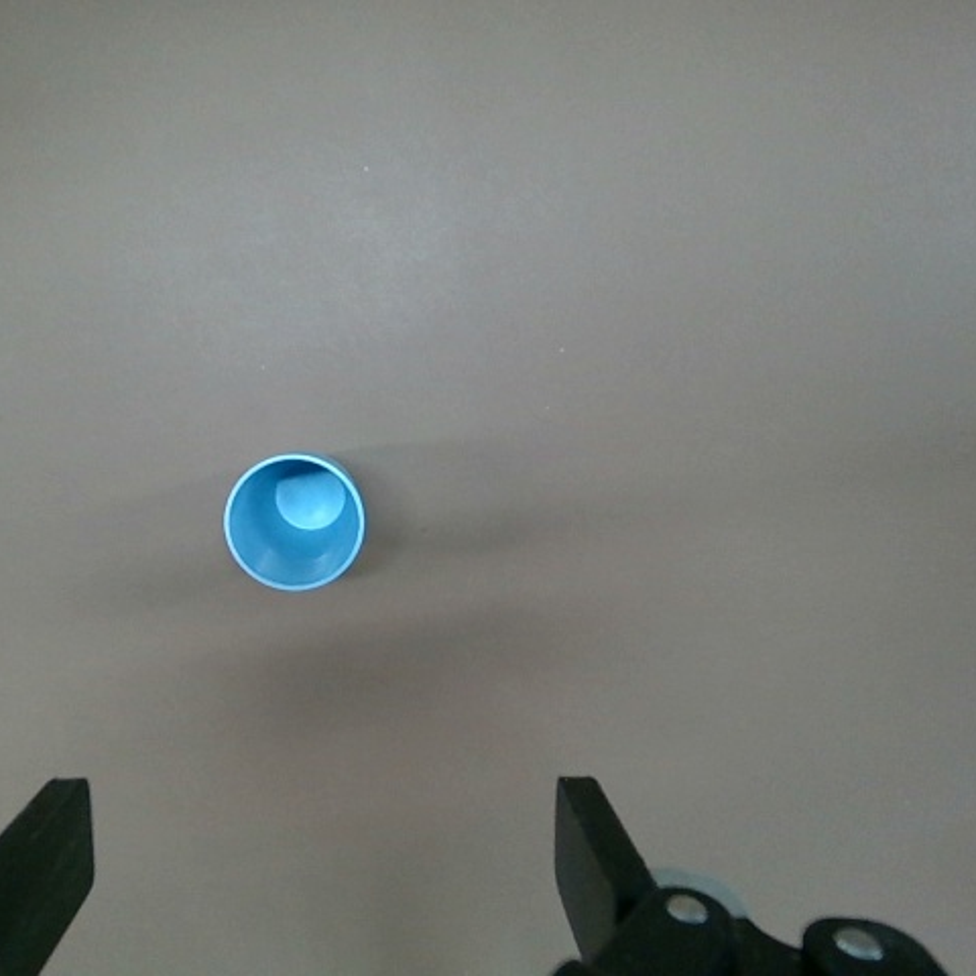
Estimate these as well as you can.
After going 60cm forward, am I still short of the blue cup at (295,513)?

no

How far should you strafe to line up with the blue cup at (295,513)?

It's 46mm to the left.

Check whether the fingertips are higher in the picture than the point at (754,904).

Yes.

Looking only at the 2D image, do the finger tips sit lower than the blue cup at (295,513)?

Yes.

